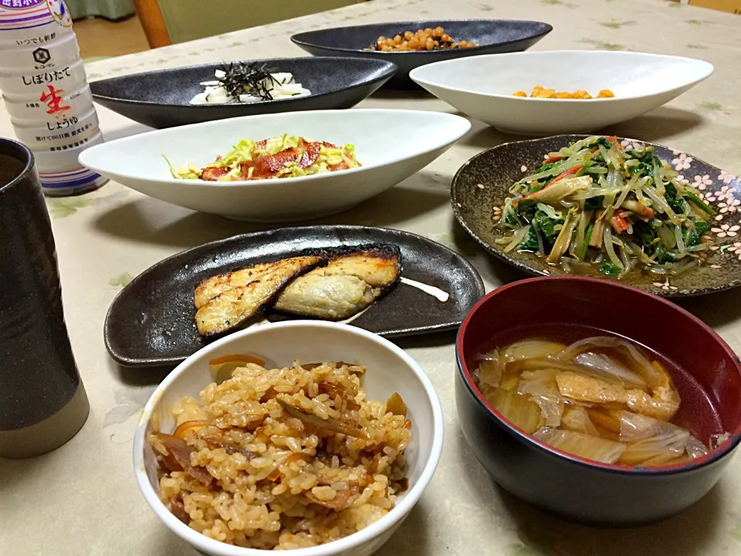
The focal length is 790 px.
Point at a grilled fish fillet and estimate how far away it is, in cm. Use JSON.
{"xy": [341, 285], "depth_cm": 41.6}
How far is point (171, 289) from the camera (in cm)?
42.8
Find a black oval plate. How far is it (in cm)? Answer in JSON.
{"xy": [177, 275], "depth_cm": 43.7}
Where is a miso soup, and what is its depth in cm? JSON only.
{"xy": [597, 399], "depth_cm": 33.2}
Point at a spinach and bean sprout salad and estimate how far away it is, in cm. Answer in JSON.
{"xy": [607, 211], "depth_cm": 46.0}
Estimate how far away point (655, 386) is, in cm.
33.7
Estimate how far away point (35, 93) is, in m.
0.483
